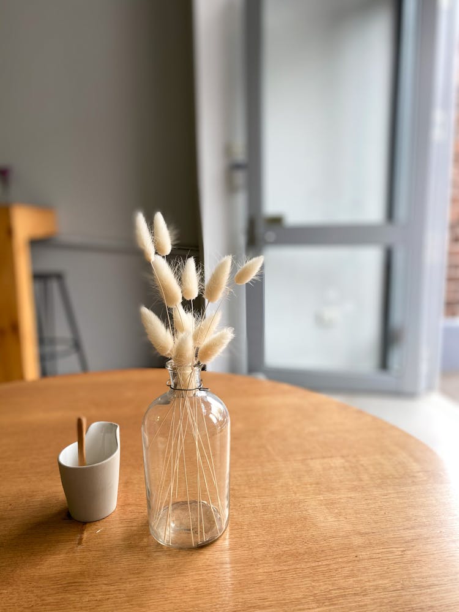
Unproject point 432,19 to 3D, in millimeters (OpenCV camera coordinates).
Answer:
(904, -1275, 2090)

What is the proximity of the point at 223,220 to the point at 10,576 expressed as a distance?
1.65 meters

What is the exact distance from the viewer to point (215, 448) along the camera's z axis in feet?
1.76

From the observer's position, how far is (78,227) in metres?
2.64

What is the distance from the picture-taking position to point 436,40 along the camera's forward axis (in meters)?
2.11

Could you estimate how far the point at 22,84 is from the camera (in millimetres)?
2553

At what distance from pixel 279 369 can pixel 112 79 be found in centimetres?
180

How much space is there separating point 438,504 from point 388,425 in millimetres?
231

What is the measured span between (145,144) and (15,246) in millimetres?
915

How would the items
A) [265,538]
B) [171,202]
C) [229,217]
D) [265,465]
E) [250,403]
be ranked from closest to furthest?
[265,538], [265,465], [250,403], [229,217], [171,202]

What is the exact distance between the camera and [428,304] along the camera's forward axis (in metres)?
2.42

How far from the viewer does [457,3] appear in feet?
7.17

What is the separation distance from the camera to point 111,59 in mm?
2477

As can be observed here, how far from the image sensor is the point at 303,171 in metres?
2.47

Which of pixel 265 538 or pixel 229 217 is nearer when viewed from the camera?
pixel 265 538

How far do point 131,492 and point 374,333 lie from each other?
2.19 metres

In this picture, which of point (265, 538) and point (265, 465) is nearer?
point (265, 538)

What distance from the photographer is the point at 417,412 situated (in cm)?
224

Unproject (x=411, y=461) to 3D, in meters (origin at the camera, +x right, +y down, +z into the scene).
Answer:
(0.27, 0.23, 0.71)

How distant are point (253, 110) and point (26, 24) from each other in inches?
52.5

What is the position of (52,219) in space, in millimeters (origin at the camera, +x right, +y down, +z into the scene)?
(-968, -473, 2562)

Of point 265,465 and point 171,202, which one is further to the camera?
point 171,202

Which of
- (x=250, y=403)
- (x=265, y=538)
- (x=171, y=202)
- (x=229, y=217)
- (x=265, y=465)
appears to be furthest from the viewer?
(x=171, y=202)
